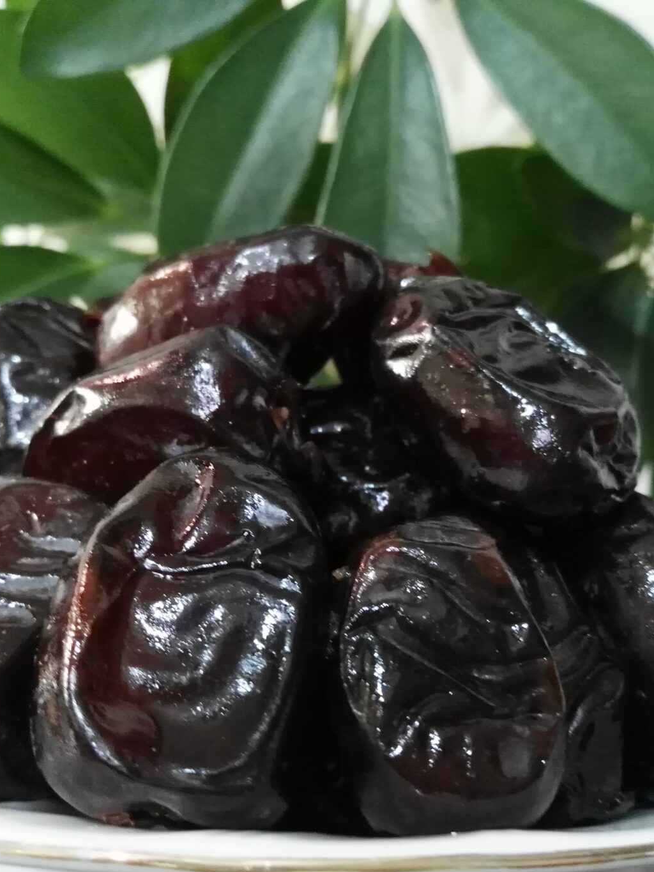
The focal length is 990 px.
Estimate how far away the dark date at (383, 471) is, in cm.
14.2
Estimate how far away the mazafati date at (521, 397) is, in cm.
12.3
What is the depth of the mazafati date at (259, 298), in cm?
13.4
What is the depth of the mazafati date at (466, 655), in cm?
10.9
